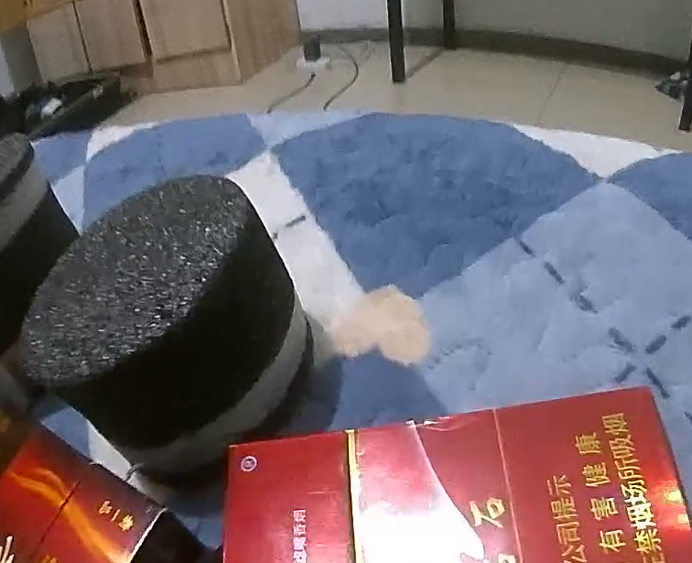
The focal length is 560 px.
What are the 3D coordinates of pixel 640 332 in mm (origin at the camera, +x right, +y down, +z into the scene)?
(85, 13, 147)

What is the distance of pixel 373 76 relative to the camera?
1749mm

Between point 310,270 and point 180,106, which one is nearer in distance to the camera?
point 310,270

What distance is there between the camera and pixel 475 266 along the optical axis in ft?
0.593

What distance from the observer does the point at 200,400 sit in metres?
0.127

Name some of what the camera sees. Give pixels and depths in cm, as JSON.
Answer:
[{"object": "dark red box", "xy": [34, 548], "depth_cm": 11.1}, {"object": "wide red carton", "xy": [456, 556], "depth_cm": 9.0}]

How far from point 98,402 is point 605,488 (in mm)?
111

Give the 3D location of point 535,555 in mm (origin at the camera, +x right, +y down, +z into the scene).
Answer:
(32, 48, 86)

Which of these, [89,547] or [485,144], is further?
[485,144]

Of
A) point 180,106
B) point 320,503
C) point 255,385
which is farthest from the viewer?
point 180,106

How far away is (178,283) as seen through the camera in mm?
125

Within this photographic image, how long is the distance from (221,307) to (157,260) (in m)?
0.024

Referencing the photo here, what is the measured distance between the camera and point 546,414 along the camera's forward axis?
0.106 metres

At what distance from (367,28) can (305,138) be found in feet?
6.529

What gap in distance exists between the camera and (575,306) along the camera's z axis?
0.526 ft

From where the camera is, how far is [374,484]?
0.105 metres

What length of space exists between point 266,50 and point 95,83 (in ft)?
2.141

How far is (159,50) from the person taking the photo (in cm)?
190.2
